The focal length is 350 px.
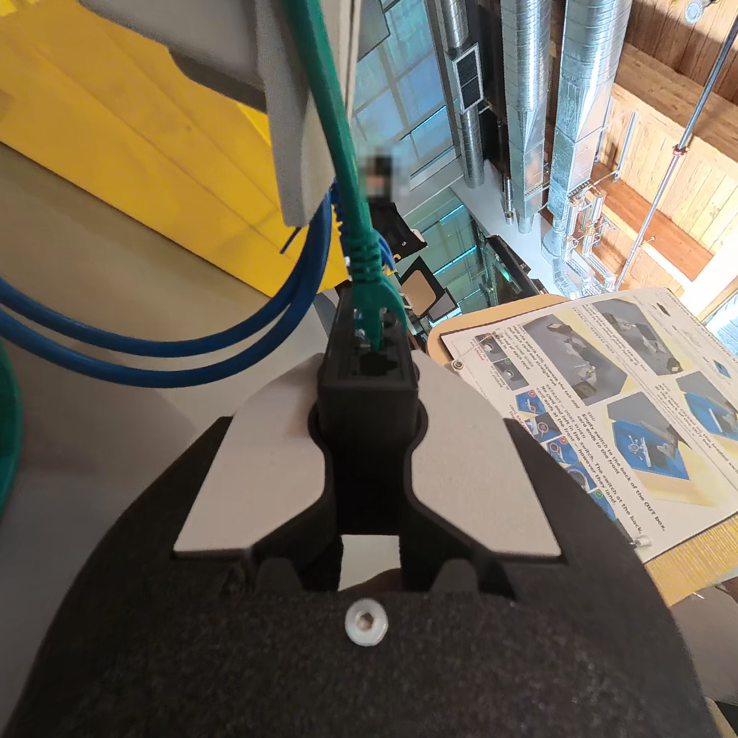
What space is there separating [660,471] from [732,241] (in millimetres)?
3275

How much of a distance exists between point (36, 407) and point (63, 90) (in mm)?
145

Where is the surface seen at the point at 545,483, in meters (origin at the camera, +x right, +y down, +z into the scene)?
(0.038, 0.025, 0.074)

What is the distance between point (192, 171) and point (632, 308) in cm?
55.3

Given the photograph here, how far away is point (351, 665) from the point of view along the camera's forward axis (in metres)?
0.044

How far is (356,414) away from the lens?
0.271 ft

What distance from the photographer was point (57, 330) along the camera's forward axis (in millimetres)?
119

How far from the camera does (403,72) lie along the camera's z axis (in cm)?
507.1

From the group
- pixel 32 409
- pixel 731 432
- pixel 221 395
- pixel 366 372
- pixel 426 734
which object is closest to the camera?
pixel 426 734

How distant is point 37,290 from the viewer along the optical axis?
14.5cm

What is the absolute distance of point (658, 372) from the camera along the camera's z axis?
424mm

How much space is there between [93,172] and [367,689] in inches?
10.34

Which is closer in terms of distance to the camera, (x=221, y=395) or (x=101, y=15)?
(x=101, y=15)

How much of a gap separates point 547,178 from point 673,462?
572.7 cm

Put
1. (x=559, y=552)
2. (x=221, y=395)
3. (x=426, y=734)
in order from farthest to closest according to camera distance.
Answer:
(x=221, y=395) > (x=559, y=552) > (x=426, y=734)

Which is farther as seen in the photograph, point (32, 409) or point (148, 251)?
point (148, 251)

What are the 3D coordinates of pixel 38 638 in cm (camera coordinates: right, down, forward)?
(-8.8, 7.2, 9.0)

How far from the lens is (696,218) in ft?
11.164

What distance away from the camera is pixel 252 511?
6.8cm

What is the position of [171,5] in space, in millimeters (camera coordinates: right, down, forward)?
(-40, -73, 73)

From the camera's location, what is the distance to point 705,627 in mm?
4755

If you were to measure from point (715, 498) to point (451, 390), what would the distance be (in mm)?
412
